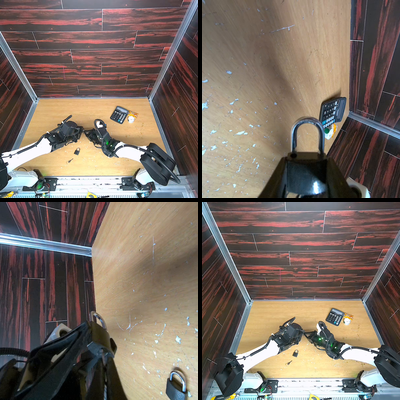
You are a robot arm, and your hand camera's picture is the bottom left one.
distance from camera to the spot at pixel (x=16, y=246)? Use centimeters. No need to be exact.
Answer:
approx. 64 cm
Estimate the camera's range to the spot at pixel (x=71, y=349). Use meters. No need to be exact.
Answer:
approx. 0.10 m
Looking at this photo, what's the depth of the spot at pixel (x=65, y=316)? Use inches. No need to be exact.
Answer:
approx. 26 in
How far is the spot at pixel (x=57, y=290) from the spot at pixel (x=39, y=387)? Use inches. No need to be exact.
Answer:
approx. 24 in
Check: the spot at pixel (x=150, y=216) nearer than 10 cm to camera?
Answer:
no
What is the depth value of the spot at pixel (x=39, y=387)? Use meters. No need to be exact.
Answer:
approx. 0.08 m
